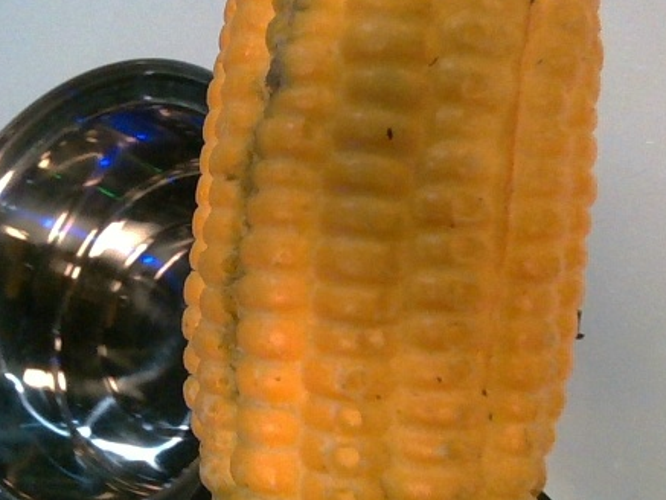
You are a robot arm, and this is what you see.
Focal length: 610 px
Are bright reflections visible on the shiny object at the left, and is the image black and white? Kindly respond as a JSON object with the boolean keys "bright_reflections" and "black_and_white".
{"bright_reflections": true, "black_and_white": false}
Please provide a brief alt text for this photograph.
Close-up of corn beside a shiny round object
Let me check the distance from pixel [262, 333] to the corn located at [397, 288]. In millimeters, please. Format: JSON
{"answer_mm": 15}
Pixel [252, 490]: more than 30 mm from the lens or not? Format: JSON
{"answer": true}
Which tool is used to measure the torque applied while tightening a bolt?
A torque wrench
does the corn located at [397, 288] sit further than 30 mm away from the lens
Format: JSON
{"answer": true}
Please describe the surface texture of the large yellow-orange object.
Its surface is covered in rounded, bumpy kernels arranged in lengthwise rows.
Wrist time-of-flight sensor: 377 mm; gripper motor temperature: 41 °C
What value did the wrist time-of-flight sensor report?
The wrist time-of-flight sensor reported 377 mm.
